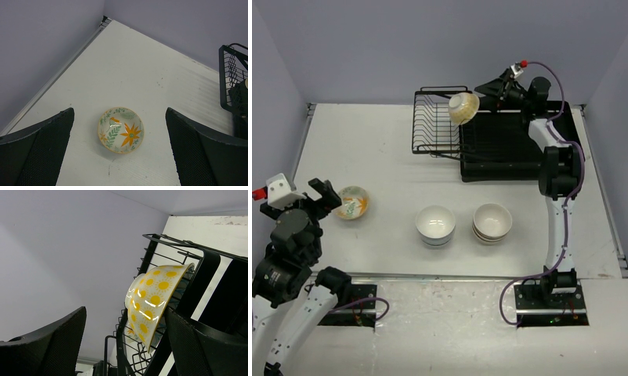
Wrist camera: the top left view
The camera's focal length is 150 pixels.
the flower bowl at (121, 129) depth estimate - 42.9cm
